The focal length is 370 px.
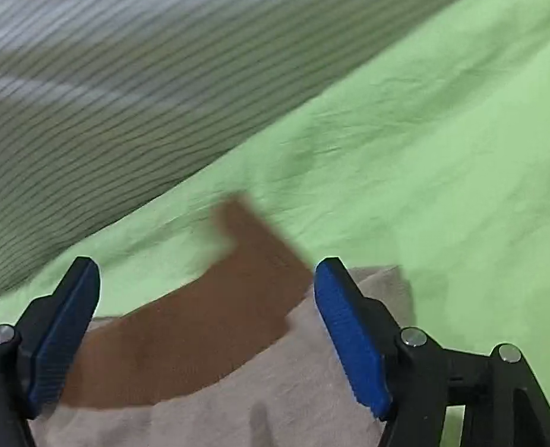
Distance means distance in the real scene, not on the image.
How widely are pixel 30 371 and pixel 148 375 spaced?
21.8 centimetres

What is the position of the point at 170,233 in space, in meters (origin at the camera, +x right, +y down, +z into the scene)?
(-0.097, 0.011, 0.334)

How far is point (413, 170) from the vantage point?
22.4 centimetres

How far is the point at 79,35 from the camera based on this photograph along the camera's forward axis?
0.231 meters

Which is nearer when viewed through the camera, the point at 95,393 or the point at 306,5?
the point at 306,5

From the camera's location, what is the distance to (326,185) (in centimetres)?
26.3

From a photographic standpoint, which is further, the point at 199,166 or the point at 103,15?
the point at 199,166

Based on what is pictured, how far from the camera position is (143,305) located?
12.76 inches

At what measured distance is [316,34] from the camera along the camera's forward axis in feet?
0.824

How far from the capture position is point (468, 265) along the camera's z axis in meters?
0.178

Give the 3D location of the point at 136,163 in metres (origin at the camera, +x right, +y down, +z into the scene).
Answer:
(-0.128, -0.054, 0.321)

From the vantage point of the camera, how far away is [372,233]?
0.742 ft

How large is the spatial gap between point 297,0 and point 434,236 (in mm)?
187

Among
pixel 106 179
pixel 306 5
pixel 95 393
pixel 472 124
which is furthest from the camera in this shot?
pixel 106 179

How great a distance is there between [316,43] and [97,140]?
8.26 inches

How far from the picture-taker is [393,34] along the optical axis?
0.250m

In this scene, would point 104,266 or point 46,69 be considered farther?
point 104,266

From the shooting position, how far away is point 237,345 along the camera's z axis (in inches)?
8.99

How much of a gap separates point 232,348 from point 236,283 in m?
0.051

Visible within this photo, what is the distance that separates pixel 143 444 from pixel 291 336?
13.8 centimetres

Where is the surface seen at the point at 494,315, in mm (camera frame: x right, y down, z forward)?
(111, 50, 156)

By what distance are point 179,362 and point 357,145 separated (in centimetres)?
20.0

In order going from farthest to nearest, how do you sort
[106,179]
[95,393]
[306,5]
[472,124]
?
[106,179] → [95,393] → [306,5] → [472,124]
